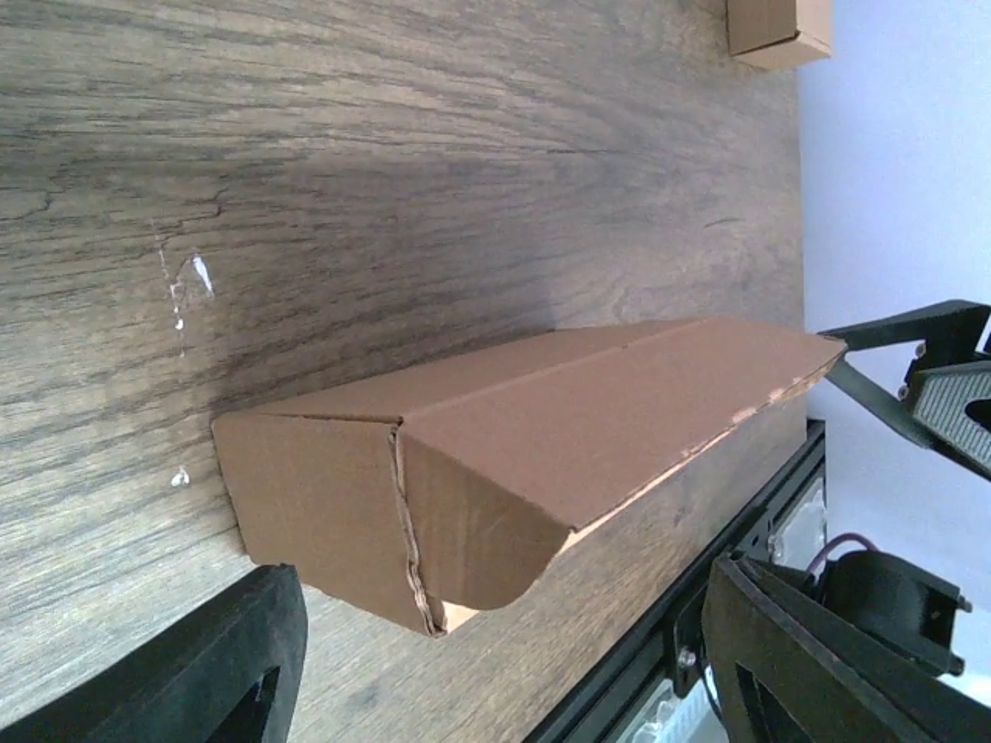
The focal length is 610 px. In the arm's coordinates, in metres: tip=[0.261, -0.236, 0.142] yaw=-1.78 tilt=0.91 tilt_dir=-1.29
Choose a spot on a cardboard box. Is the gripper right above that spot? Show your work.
Cardboard box: pixel (421, 491)
Going straight down, the gripper lands at: (178, 478)
Error right in the picture ≈ 0.017 m
Error up in the picture ≈ 0.008 m, after correcting for the viewing angle (in raw pixels, the point is below the landing spot)
Picture right, in the arm's axes = (cos(yaw), sin(yaw)) = (cos(-1.78), sin(-1.78)) = (-0.208, -0.978)
Picture up, in the arm's axes = (-sin(yaw), cos(yaw)) = (0.978, -0.208)
Move = error right × picture right + error up × picture up = 0.017 × (-0.208, -0.978) + 0.008 × (0.978, -0.208) = (0.004, -0.018) m
Goal = tip + move = (0.261, -0.236) + (0.004, -0.018) = (0.265, -0.254) m
Distance to move = √(0.004² + (-0.018)²) = 0.018 m
Lined up (within 0.02 m)? 0.018 < 0.02, so yes
